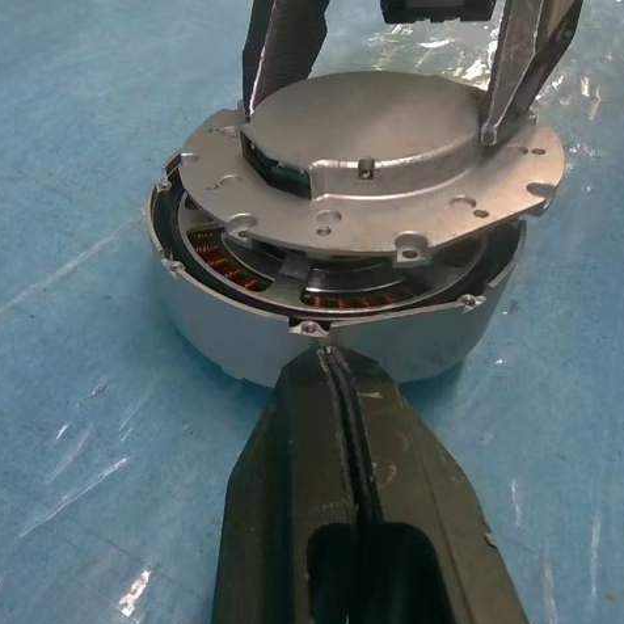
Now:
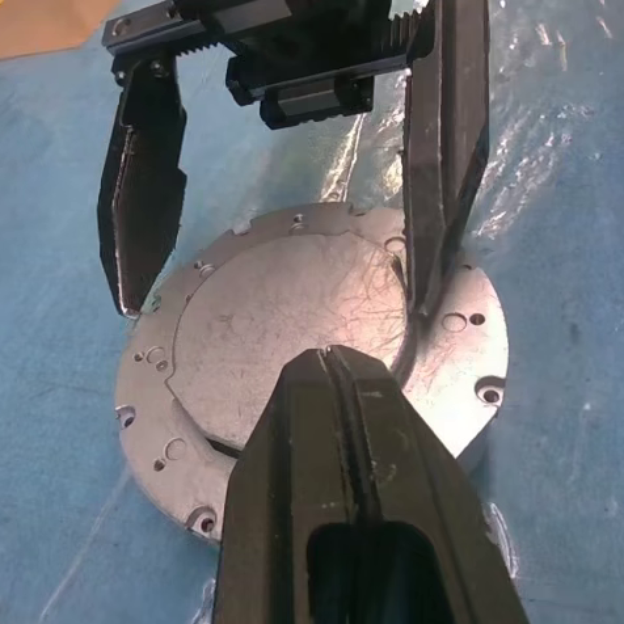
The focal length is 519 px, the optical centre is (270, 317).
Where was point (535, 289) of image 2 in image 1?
hidden
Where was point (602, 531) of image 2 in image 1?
[471, 453]
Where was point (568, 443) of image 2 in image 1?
[471, 382]
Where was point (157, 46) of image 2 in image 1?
out of view
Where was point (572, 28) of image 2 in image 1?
[611, 90]
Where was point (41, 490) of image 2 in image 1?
out of view
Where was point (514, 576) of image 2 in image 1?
hidden
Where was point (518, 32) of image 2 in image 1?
[566, 75]
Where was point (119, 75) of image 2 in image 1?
out of view
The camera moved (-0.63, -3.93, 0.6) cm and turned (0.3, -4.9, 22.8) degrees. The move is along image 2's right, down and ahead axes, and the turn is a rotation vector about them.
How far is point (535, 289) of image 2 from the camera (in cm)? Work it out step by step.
Match in image 1: hidden, so can't triangulate
Depth by eye ≈ 16.3 cm
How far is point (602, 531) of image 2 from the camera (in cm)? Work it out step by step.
Match in image 1: (471, 453)
Lens distortion: small
Corrected for the turn = (471, 453) rotated by (-0.3, 4.9, -22.8) degrees = (563, 360)
Shift in y = 360 - 531 = -171 px
Pixels from centre = 360 - 317 = 43 px
Depth = (focal length * move down - pixels from centre * move ahead) / shift = (519 * (-3.93) - 43 * 0.6) / (-171) = (-2039.67 - 25.8) / (-171) = -2065.47 / (-171) = 12.1 cm
